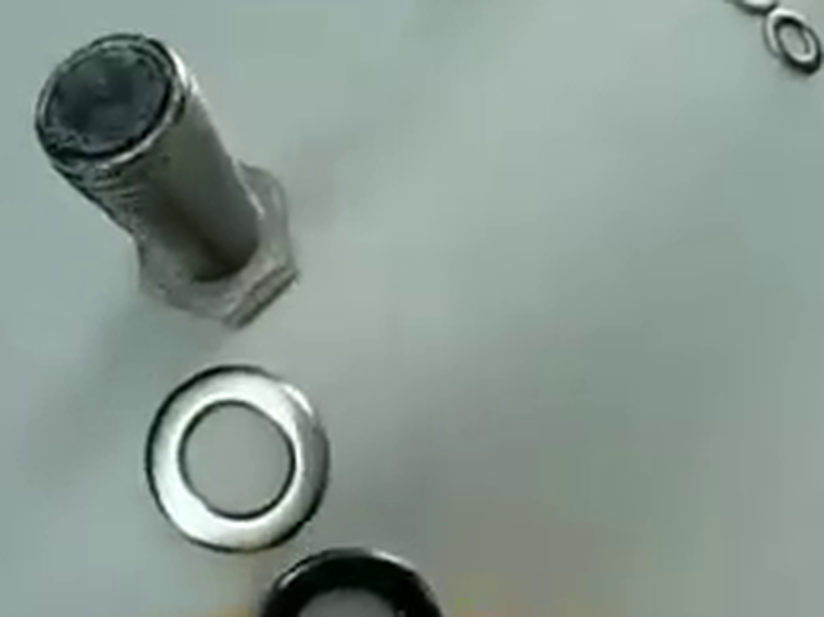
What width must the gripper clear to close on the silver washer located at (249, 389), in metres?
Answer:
0.036 metres
